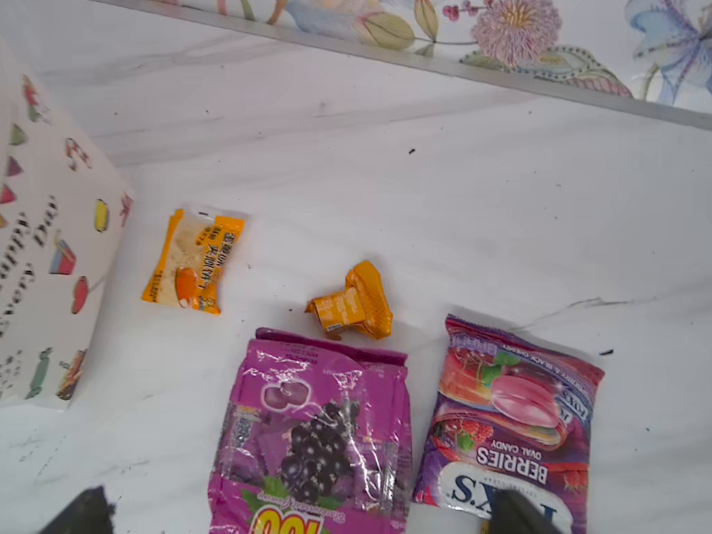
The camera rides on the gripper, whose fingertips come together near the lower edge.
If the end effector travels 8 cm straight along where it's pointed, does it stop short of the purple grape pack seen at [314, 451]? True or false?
true

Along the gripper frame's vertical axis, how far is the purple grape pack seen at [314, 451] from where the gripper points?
Move 19.5 cm down.

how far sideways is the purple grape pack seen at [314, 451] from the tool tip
1.8 cm right or so.

